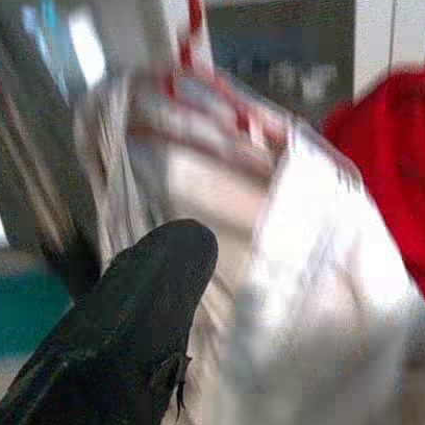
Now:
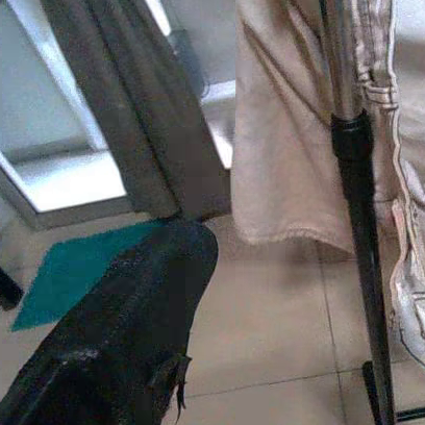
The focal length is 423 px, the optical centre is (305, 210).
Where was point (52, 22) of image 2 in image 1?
out of view
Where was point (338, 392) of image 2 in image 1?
out of view
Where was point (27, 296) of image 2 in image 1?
out of view
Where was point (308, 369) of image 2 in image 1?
out of view
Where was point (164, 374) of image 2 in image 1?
on the gripper
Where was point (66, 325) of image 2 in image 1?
on the gripper
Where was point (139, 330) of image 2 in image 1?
on the gripper
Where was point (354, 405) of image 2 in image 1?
out of view
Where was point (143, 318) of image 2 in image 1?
on the gripper
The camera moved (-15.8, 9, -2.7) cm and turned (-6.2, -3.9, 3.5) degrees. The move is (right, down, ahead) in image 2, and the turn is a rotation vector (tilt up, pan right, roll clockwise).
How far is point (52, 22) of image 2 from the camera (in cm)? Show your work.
Same point in image 1: out of view, so can't triangulate
Depth by eye ≈ 85.1 cm
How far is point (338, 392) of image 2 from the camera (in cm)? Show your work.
Same point in image 1: out of view, so can't triangulate
Depth by eye ≈ 85.5 cm
